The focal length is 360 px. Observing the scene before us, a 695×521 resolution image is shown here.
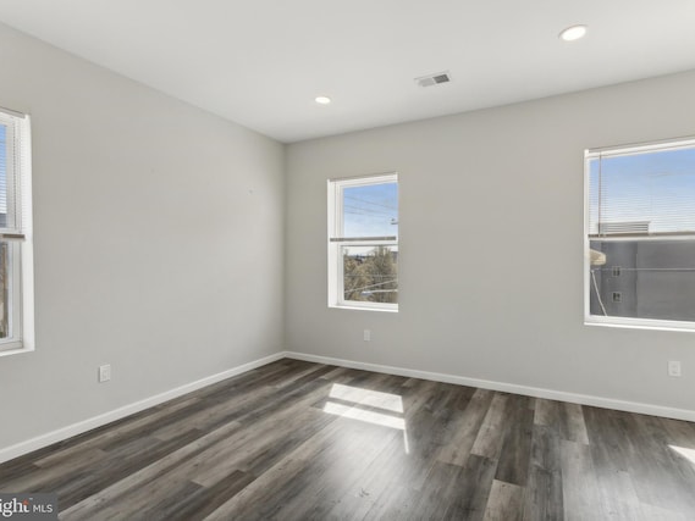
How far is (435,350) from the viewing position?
12.1ft

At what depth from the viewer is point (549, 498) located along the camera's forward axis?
1862mm

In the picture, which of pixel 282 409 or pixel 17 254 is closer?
pixel 17 254

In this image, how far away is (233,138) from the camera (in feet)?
12.9

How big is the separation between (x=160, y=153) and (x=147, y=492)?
2.55 meters

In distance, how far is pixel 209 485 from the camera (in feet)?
6.77

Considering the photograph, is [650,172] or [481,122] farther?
[481,122]

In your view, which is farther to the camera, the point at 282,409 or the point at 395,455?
the point at 282,409

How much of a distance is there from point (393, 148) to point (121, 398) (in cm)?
336

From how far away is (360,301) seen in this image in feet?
14.2

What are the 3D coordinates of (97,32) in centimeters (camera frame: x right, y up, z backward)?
(-159, 146, -241)

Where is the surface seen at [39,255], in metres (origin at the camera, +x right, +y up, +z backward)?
(-2.00, 0.03, -2.48)

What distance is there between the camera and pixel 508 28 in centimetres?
225

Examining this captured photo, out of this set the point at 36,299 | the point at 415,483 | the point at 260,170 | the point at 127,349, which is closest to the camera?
the point at 415,483

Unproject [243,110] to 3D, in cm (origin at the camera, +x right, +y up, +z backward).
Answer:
(-100, 147, -361)

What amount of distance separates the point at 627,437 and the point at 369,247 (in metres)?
2.82

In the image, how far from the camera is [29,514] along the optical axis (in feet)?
6.20

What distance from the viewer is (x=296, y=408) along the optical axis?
309cm

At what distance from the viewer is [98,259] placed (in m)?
2.80

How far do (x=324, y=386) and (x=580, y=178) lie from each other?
299cm

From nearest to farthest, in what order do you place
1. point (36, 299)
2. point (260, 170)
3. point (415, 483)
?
point (415, 483) → point (36, 299) → point (260, 170)

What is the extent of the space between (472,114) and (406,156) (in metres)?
0.75

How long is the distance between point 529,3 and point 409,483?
2.79 metres
